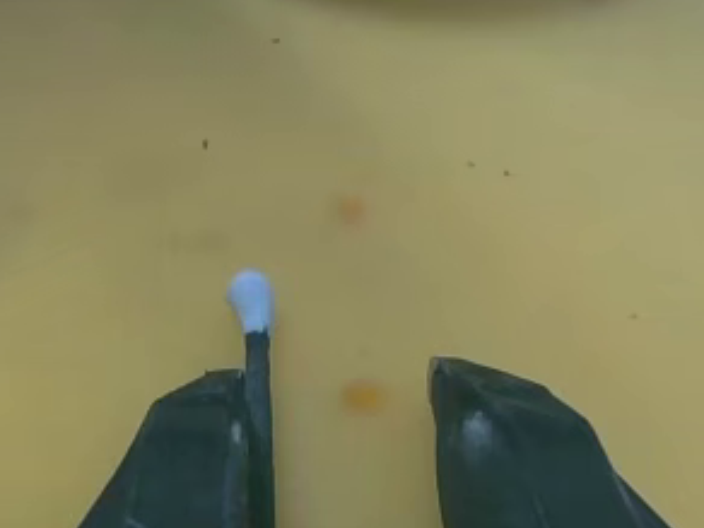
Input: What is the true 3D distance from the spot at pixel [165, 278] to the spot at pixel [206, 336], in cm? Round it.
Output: 1 centimetre
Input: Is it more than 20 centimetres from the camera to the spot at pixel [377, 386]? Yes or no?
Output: no
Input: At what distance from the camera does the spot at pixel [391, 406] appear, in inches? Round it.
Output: 4 inches
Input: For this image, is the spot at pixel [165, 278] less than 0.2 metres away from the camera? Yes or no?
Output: yes
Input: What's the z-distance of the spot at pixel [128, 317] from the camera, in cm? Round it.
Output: 11 centimetres
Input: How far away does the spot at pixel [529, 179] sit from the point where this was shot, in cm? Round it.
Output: 14 centimetres
